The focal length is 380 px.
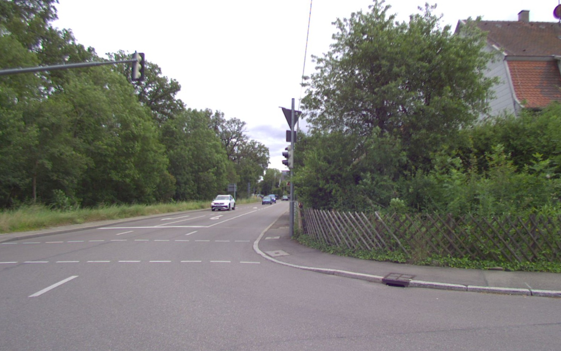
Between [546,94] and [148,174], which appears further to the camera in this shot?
[148,174]

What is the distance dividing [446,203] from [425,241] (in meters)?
1.31

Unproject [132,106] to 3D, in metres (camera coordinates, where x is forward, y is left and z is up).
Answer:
(39.15, 15.19, 6.90)

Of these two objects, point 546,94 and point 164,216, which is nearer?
point 546,94

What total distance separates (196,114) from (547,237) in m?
50.9

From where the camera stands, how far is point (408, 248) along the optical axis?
8399 millimetres

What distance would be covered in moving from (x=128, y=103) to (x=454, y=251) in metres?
34.9

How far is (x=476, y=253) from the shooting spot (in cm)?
793

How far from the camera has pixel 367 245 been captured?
904 centimetres

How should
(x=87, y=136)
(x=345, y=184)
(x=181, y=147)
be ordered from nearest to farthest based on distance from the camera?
(x=345, y=184)
(x=87, y=136)
(x=181, y=147)

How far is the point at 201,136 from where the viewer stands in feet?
177

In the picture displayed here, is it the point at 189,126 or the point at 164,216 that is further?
the point at 189,126

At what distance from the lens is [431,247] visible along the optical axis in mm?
8255

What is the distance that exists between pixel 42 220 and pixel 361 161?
14.4m

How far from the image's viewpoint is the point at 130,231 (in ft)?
56.3

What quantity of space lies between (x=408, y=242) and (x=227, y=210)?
31901mm

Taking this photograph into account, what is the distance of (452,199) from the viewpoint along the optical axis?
366 inches

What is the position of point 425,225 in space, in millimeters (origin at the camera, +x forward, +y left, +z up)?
(8181, -3206, -1058)

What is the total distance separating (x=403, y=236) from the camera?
8490 mm

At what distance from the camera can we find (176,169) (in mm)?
51564

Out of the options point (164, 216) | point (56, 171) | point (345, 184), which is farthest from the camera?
point (164, 216)

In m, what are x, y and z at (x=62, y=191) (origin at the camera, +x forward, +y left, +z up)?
(25.75, 14.73, -1.06)

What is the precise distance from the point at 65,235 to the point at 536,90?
22.5 metres
